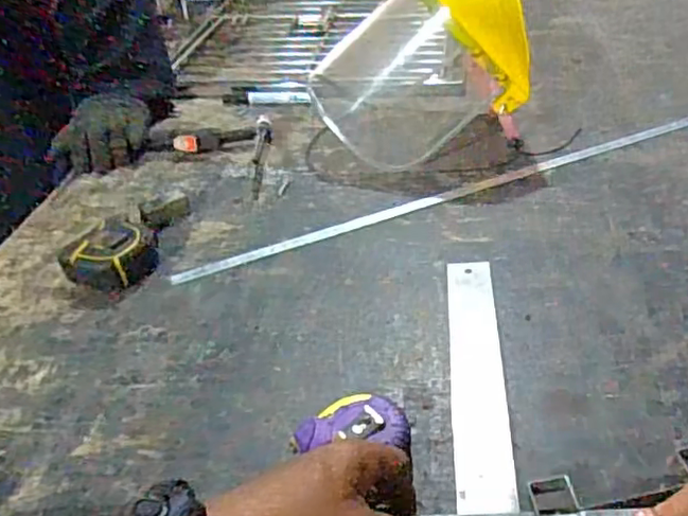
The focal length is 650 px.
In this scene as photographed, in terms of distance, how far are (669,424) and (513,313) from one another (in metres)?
0.17

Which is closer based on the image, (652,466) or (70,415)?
(652,466)

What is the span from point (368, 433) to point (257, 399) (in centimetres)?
12.4

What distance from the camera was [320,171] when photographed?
2.737ft

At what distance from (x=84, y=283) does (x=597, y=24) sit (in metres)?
0.95

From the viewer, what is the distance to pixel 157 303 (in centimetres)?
67.1

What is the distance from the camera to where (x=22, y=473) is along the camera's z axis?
538 millimetres

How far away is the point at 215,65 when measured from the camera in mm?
1158

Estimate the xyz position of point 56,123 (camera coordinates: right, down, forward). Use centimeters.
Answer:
(-34.5, -16.6, 86.9)

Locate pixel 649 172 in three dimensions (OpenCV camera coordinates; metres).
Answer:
(0.372, -0.105, 0.747)

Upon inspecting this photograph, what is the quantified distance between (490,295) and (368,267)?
130 mm

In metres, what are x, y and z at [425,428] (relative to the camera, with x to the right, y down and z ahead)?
(0.065, 0.133, 0.509)

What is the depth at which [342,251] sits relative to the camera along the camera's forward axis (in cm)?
69.6

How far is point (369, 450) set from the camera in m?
0.40

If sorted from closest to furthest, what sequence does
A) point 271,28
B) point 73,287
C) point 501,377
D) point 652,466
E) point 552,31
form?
point 652,466
point 501,377
point 73,287
point 552,31
point 271,28

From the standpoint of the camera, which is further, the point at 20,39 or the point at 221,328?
the point at 20,39

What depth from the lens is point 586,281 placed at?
615 mm

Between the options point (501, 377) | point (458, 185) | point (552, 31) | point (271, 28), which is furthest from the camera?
point (271, 28)

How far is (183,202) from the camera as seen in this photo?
0.79m

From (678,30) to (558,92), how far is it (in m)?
0.34

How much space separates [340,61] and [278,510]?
0.64 meters

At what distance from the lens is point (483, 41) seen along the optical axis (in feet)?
2.35

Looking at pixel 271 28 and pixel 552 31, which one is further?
pixel 271 28
